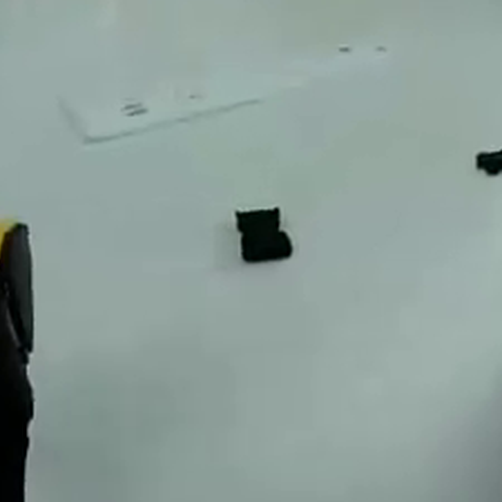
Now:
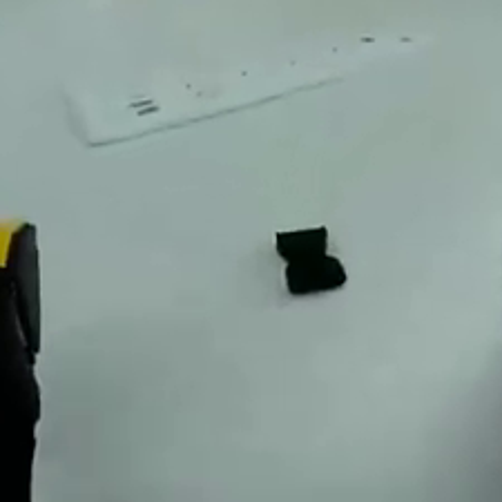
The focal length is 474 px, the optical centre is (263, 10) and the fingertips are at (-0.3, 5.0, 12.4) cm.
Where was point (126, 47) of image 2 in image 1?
[123, 58]
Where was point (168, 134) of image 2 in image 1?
[155, 133]
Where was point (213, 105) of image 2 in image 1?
[198, 107]
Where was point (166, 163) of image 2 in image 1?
[151, 156]
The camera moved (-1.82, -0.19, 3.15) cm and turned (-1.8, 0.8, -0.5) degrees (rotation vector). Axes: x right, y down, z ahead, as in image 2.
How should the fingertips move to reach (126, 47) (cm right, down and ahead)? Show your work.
In image 1: (123, 58)
Lens distortion: too large to triangulate
Estimated depth: about 37.0 cm
Right of the camera: about -11.1 cm
Down from the camera: about 3.0 cm
Offset = (right, down, depth) - fingertips = (-11.1, 3.0, 37.0) - (-0.3, 5.0, 12.4) = (-10.8, -2.0, 24.6) cm
Between the fingers? no
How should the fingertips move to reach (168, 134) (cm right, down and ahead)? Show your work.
In image 1: (155, 133)
Lens distortion: small
Corrected for the turn = (155, 133) rotated by (1.8, -0.8, 0.5) degrees = (148, 117)
Disparity in x = 148 - 168 = -20 px
Pixels from centre = 148 - 263 = -115 px
Depth = (focal length * move right - pixels from centre * move ahead) / disparity = (474 * (-1.82) - (-115) * 3.15) / (-20) = (-862.68 - (-362.25)) / (-20) = -500.43 / (-20) = 25.0 cm
Right of the camera: about -5.3 cm
Down from the camera: about 6.8 cm
Offset = (right, down, depth) - fingertips = (-5.3, 6.8, 25.0) - (-0.3, 5.0, 12.4) = (-5.0, 1.8, 12.6) cm
Between the fingers? no
